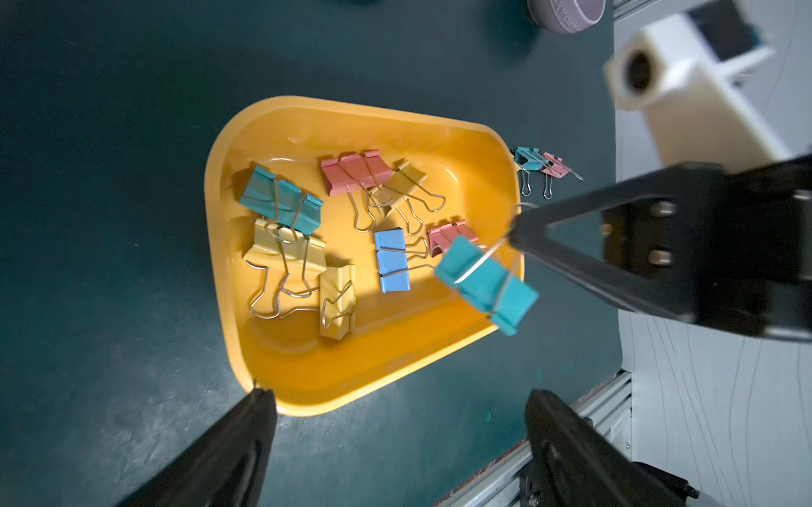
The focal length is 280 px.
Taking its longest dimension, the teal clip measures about 2 in.
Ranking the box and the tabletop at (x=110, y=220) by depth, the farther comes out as the box.
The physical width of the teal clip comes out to 1 in.
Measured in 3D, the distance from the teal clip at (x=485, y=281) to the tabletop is 8 in.
